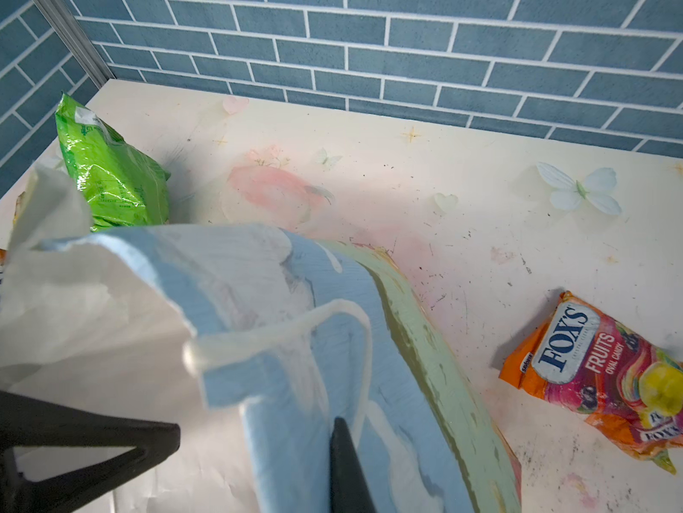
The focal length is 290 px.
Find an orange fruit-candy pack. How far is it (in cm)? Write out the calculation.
Position in the image: (584, 364)
Endpoints: (595, 426), (637, 334)
Apparent size = √((637 − 595)² + (426 − 334)²) = 101 px
Real size ≈ 9.5 cm
Depth = focal length × real size ÷ apparent size = 290 × 9.5 ÷ 101 = 27.3 cm
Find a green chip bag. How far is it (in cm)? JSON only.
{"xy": [120, 178], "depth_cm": 34.5}
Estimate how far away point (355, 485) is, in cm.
6.4
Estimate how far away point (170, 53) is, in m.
0.563
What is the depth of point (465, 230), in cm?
40.0
